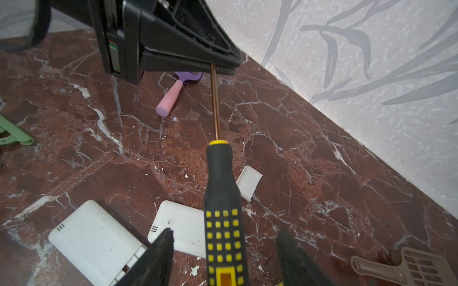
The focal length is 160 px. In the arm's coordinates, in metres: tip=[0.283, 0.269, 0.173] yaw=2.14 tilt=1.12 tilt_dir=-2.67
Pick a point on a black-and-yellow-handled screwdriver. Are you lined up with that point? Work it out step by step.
Black-and-yellow-handled screwdriver: pixel (223, 198)
Where the gripper would land if lowered vertically: (221, 236)
Error right in the image ~ -0.001 m
Error up in the image ~ 0.017 m
Image right, in the arm's axes = (cos(yaw), sin(yaw)) = (cos(2.14), sin(2.14)) = (-0.539, 0.842)
Image up, in the arm's axes = (-sin(yaw), cos(yaw)) = (-0.842, -0.539)
Move = error right * image right + error up * image up = -0.001 * (-0.539, 0.842) + 0.017 * (-0.842, -0.539) = (-0.014, -0.010) m
Goal = tip + move = (0.283, 0.269) + (-0.014, -0.010) = (0.269, 0.259) m
Length of the move = sqrt((-0.014)**2 + (-0.010)**2) = 0.017 m
Lined up (within 0.02 m)? 0.017 < 0.02, so yes
